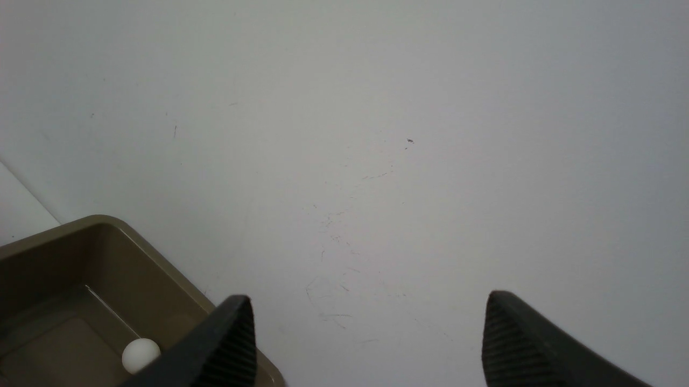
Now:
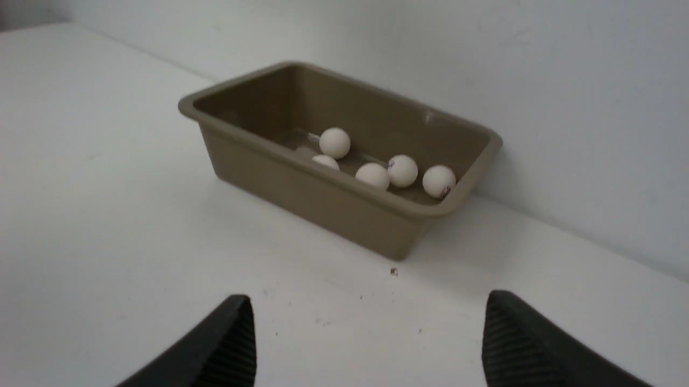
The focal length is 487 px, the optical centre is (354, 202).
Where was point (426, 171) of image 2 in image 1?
out of view
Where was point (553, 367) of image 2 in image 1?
on the gripper
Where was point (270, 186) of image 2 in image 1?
out of view
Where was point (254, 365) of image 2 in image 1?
on the gripper
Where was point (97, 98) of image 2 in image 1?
out of view
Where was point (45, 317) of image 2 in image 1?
out of view
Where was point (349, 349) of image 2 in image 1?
out of view
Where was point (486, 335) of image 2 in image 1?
on the gripper
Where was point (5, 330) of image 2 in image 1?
out of view
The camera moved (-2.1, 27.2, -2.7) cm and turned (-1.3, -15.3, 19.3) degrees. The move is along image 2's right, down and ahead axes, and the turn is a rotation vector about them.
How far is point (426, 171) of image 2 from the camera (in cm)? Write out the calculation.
In image 1: out of view, so can't triangulate
Depth: about 62.6 cm
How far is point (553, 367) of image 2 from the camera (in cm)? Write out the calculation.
In image 1: it moves with the camera, so can't triangulate
Depth: about 8.3 cm
